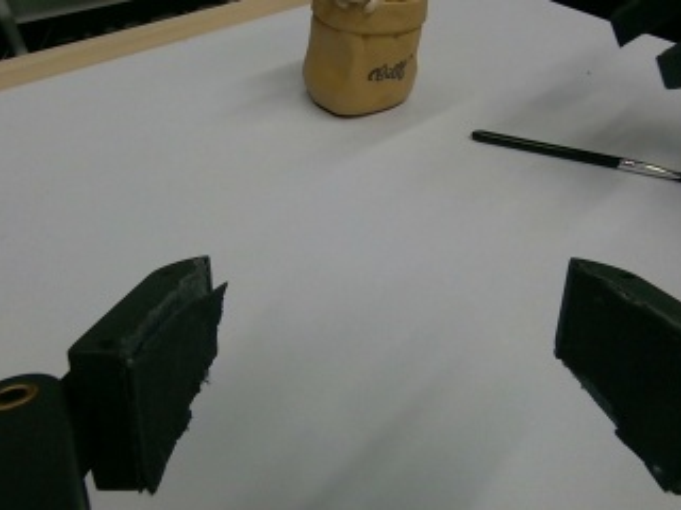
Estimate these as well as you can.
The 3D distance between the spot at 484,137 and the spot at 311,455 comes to 247mm.
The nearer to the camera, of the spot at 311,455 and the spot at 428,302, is the spot at 311,455.
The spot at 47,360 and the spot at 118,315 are 157mm apart.
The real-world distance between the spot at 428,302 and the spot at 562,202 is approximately 126mm.
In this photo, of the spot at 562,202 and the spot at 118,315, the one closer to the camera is the spot at 118,315.
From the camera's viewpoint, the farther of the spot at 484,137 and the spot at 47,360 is the spot at 484,137.
